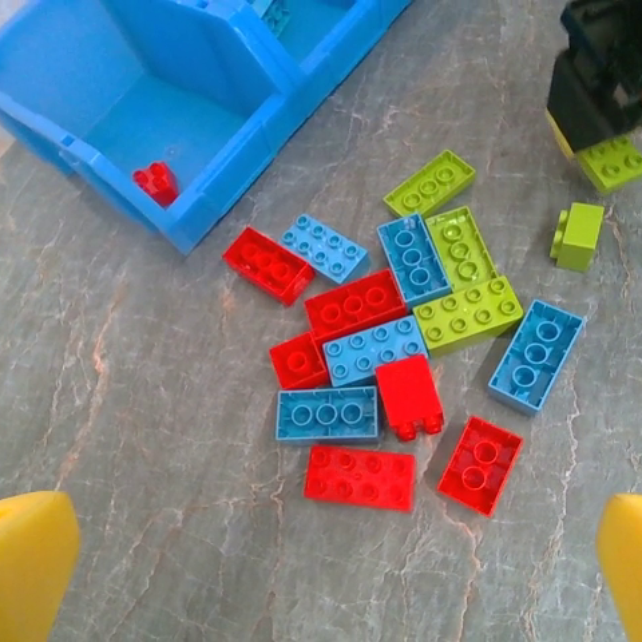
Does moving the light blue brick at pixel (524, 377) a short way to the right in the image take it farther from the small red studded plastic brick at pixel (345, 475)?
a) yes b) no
a
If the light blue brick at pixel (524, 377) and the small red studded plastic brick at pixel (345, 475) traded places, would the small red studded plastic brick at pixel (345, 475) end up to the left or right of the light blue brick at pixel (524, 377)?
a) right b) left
a
